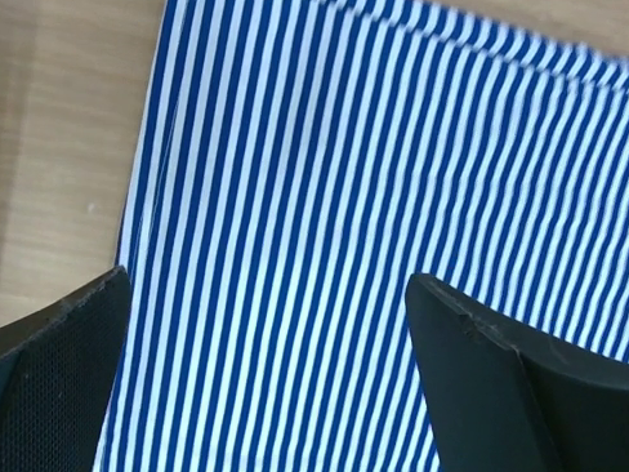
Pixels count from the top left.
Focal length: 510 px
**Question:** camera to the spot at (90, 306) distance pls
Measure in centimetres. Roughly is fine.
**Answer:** 11 centimetres

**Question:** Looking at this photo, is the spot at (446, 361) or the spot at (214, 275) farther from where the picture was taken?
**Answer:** the spot at (214, 275)

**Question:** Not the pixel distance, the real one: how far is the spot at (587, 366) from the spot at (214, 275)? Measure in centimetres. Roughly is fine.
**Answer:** 23 centimetres

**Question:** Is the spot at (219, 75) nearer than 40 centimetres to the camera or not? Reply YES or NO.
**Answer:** YES

